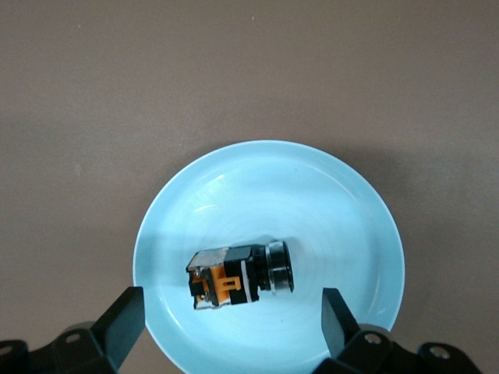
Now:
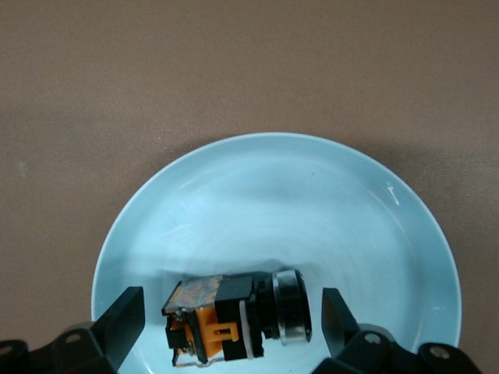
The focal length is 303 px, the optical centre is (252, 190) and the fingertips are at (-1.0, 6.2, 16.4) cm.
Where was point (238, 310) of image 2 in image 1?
[240, 267]
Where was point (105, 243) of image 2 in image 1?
[142, 225]
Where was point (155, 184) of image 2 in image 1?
[178, 179]
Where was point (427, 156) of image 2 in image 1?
[382, 155]
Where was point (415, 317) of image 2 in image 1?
[374, 278]
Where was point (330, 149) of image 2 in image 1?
[309, 152]
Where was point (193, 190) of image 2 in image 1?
[206, 183]
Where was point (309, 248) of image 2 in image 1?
[294, 226]
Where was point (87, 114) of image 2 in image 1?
[125, 127]
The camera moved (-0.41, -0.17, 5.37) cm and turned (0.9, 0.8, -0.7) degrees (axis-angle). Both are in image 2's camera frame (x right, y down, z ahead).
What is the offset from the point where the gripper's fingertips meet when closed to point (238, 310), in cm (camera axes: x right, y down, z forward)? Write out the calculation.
In image 1: (240, 267)
Lens distortion: small
Without the rotation = (240, 267) rotated by (-0.9, -0.8, 0.7) degrees = (235, 272)
Shift in y = 272 − 310 = -38 px
Pixels from centre = 272 − 190 = 82 px
Depth = (focal length × move down − pixels from centre × move ahead) / shift = (303 × (-0.17) − 82 × 5.37) / (-38) = (-51.51 − 440.34) / (-38) = -491.85 / (-38) = 12.9 cm
Right of the camera = (x − centre x) × depth / focal length = (238 − 252) × 12.9 / 303 = -0.6 cm
Down from the camera = (y − centre y) × depth / focal length = (310 − 190) × 12.9 / 303 = 5.1 cm
Offset = (right, down, depth) − fingertips = (-0.6, 5.1, 12.9) − (-1.0, 6.2, 16.4) = (0.4, -1.1, -3.5) cm
Would closing now pinch that exact spot? maybe
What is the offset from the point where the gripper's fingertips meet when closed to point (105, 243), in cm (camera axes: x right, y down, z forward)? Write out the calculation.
In image 1: (142, 225)
Lens distortion: small
Without the rotation = (142, 225) rotated by (-0.9, -0.8, 0.7) degrees = (137, 229)
Shift in x = 137 − 105 = 32 px
Pixels from centre = 137 − 252 = -115 px
Depth = (focal length × move right − pixels from centre × move ahead) / shift = (303 × (-0.41) − (-115) × 5.37) / 32 = (-124.23 − (-617.55)) / 32 = 493.32 / 32 = 15.4 cm
Right of the camera = (x − centre x) × depth / focal length = (105 − 252) × 15.4 / 303 = -7.5 cm
Down from the camera = (y − centre y) × depth / focal length = (243 − 190) × 15.4 / 303 = 2.7 cm
Offset = (right, down, depth) − fingertips = (-7.5, 2.7, 15.4) − (-1.0, 6.2, 16.4) = (-6.5, -3.5, -1.0) cm
Would closing now pinch that exact spot? no
